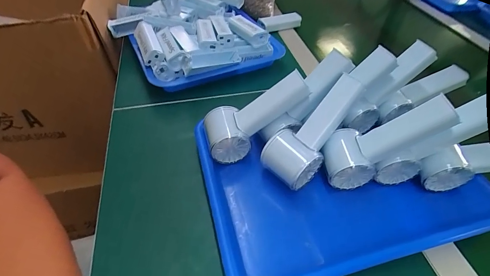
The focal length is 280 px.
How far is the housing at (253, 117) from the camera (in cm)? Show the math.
Edges: (207, 141), (309, 92)
True size ≈ 14.9 cm
Apparent size = √((309 − 207)² + (141 − 92)²) = 113 px
Distance from the camera = focal length × true size ÷ apparent size = 280 × 14.9 ÷ 113 = 36.9 cm
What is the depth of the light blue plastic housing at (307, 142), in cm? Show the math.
Edges: (357, 79), (276, 175)
True size ≈ 15.5 cm
Apparent size = √((357 − 276)² + (175 − 79)²) = 126 px
Distance from the camera = focal length × true size ÷ apparent size = 280 × 15.5 ÷ 126 = 34.4 cm
